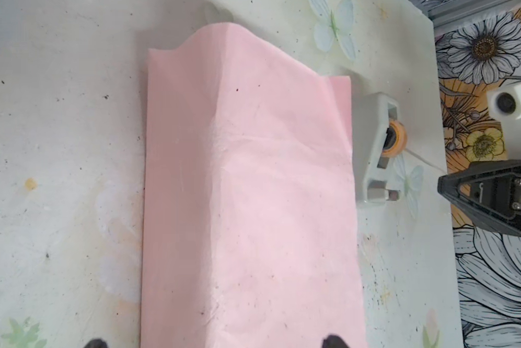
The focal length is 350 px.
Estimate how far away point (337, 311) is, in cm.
23.5
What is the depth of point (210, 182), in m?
0.184
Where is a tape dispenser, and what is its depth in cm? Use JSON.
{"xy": [376, 150], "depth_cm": 37.9}
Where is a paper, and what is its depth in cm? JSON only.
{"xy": [244, 237], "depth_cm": 19.2}
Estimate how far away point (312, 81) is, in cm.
25.0
